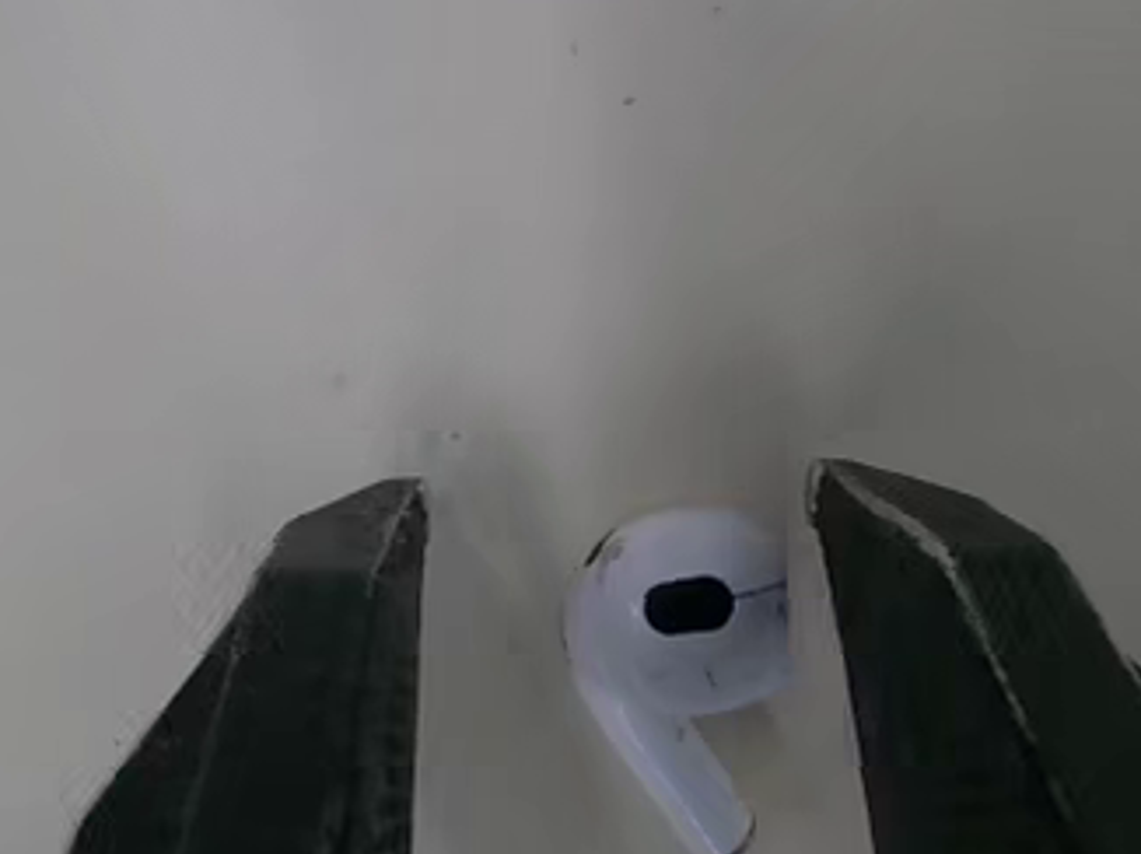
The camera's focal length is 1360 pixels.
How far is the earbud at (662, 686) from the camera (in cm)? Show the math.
Actual size ≈ 1.6 cm
Endpoints: (579, 686), (782, 686)
Apparent size = 782 - 579 = 203 px
Distance from the camera = focal length · actual size / apparent size = 1360 · 1.6 / 203 = 10.7 cm
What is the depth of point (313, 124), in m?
0.105
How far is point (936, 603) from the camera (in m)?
0.077
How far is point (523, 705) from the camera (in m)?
0.113
